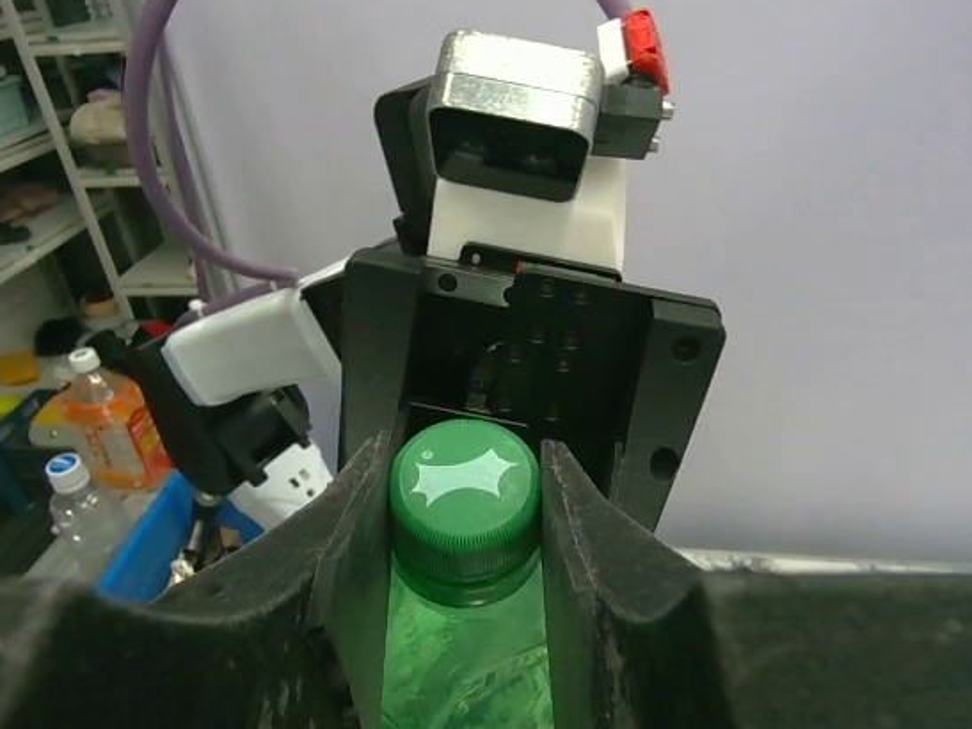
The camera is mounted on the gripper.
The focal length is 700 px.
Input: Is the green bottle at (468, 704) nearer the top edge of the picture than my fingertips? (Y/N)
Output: N.
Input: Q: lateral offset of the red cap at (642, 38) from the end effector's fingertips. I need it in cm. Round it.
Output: 4 cm to the right.
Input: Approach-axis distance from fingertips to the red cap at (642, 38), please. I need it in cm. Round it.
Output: 10 cm.
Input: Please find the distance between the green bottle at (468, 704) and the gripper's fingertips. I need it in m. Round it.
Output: 0.05 m.
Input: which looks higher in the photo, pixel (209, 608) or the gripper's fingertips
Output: The gripper's fingertips.
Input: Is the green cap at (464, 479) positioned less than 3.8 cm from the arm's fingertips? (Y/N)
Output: Y.
